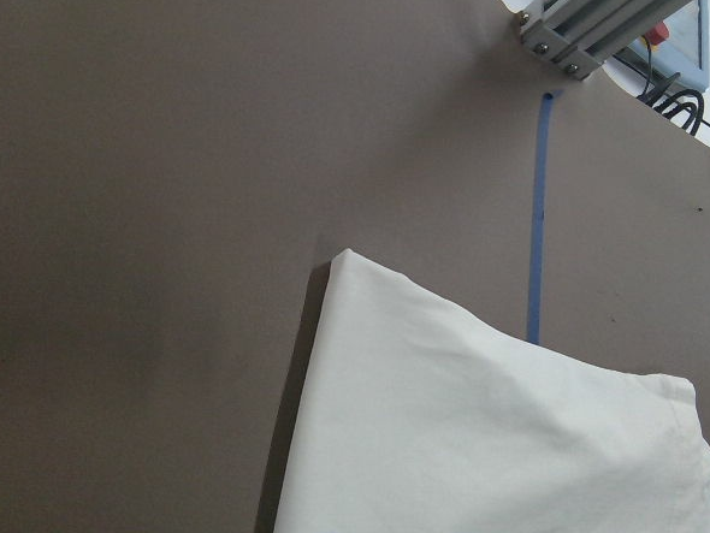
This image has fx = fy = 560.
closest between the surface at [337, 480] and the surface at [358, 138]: the surface at [337, 480]
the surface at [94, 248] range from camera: 23.9 cm
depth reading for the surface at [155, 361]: 23.8 cm
